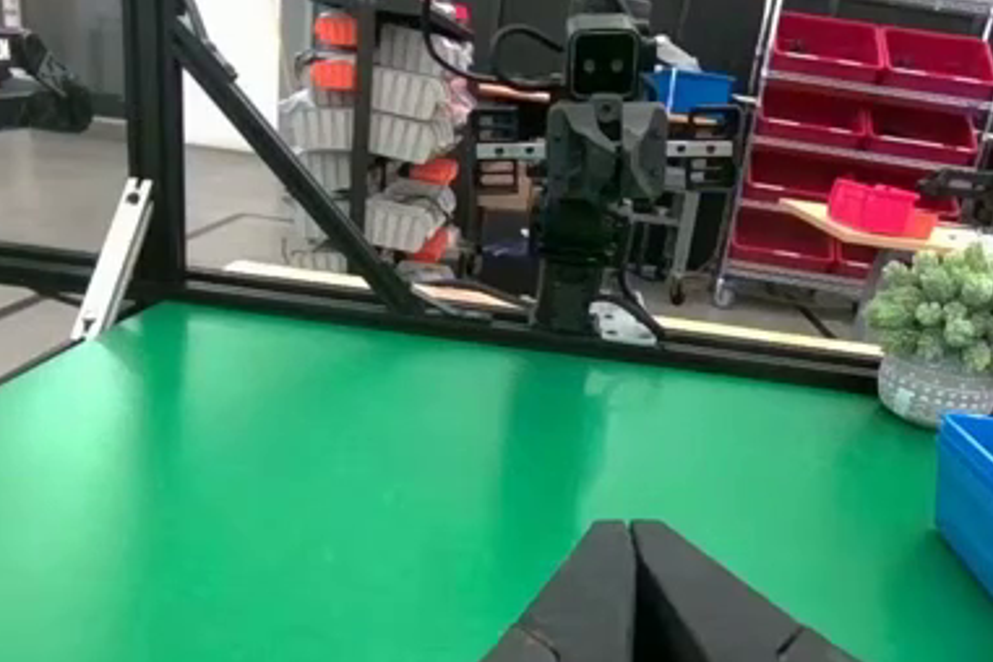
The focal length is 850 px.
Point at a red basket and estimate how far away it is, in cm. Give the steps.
Position in the image: (827, 48)
Edge pixels: (774, 39), (884, 56)
Size in pixels = √((884 − 774)² + (56 − 39)²) = 111 px
True size ≈ 51.6 cm
Distance from the camera = focal length × true size / size in pixels = 850 × 51.6 / 111 = 395.1 cm
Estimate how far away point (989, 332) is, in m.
0.626
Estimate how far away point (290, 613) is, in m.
0.358
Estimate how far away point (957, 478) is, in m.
0.473
